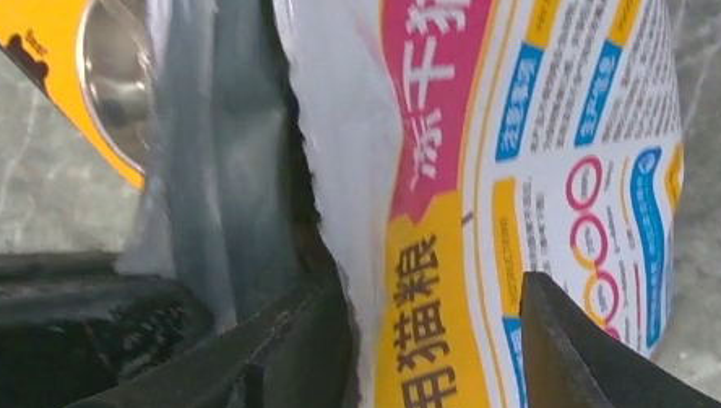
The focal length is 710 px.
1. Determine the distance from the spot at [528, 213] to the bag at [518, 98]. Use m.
0.034 m
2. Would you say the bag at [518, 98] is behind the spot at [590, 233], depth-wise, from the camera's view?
no
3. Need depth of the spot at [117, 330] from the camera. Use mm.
121 mm
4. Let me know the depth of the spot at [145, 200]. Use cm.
12.3 cm
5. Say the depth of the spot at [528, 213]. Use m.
0.197 m
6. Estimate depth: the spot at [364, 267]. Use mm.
138 mm
